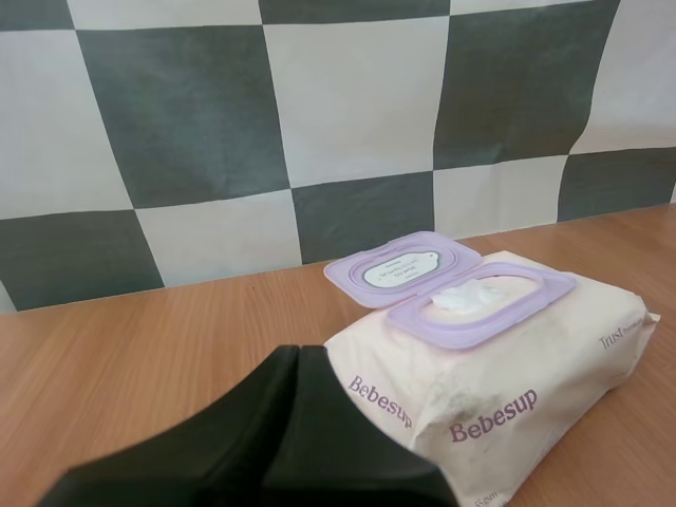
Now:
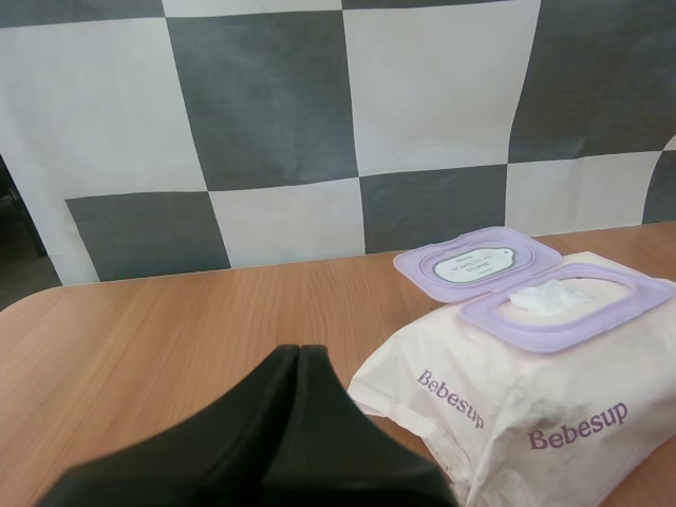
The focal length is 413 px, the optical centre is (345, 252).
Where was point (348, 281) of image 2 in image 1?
[284, 293]
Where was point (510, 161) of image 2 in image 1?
[435, 168]
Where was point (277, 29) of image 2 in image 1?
[197, 43]
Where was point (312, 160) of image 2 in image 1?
[241, 173]
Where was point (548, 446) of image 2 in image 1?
[468, 437]
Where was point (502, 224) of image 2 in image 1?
[431, 228]
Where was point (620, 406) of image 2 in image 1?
[530, 392]
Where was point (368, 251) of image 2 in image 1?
[304, 262]
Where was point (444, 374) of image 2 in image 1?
[373, 378]
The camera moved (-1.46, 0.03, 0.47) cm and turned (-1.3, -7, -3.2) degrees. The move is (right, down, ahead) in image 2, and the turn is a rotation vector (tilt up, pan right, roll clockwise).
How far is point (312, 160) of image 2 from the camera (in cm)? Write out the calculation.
Same point in image 1: (241, 173)
Lens distortion: small
With the camera's turn undone = (241, 173) rotated by (1.3, 7, 3.2) degrees = (298, 161)
Parallax in x = 298 - 312 = -14 px
Pixels from centre = 298 - 345 = -47 px
Depth = (focal length × move right - pixels from centre × move ahead) / parallax = (413 × (-1.46) - (-47) × 0.47) / (-14) = (-602.98 - (-22.09)) / (-14) = -580.89 / (-14) = 41.5 cm
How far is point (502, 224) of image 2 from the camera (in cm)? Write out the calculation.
Same point in image 1: (431, 228)
Lens distortion: small
With the camera's turn undone = (431, 228) rotated by (1.3, 7, 3.2) degrees = (487, 224)
Parallax in x = 487 - 502 = -15 px
Pixels from centre = 487 - 345 = 142 px
Depth = (focal length × move right - pixels from centre × move ahead) / parallax = (413 × (-1.46) - 142 × 0.47) / (-15) = (-602.98 - 66.74) / (-15) = -669.72 / (-15) = 44.6 cm
